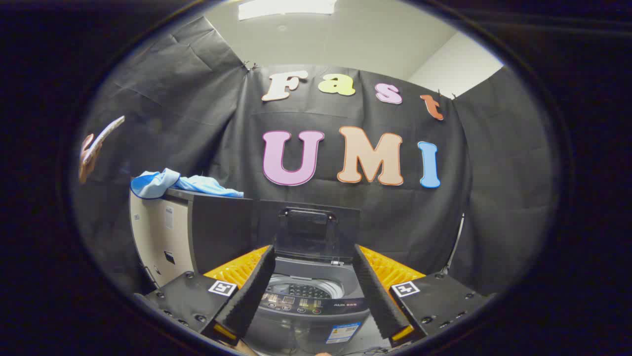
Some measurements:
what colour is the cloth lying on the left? the cloth is light blue.
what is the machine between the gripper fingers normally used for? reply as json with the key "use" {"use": "washing clothes"}
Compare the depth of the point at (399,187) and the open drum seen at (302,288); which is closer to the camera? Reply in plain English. Of the point at (399,187) and the open drum seen at (302,288), the camera is closer to the open drum seen at (302,288).
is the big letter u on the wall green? no, it's pink
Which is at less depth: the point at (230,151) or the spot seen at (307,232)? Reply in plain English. Between the point at (230,151) and the spot seen at (307,232), the one closer to the camera is the spot seen at (307,232).
